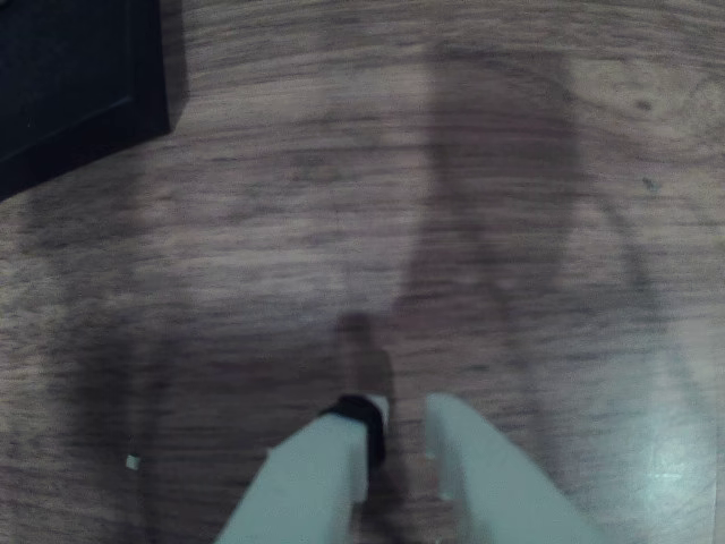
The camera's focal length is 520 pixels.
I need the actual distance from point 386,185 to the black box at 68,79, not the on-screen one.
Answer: about 3.9 in
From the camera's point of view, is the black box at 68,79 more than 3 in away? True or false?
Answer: true
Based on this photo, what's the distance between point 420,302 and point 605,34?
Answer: about 4.3 in
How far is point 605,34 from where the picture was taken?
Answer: about 5.5 in
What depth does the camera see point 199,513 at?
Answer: about 4.9 in
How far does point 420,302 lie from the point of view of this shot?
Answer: about 5.2 in
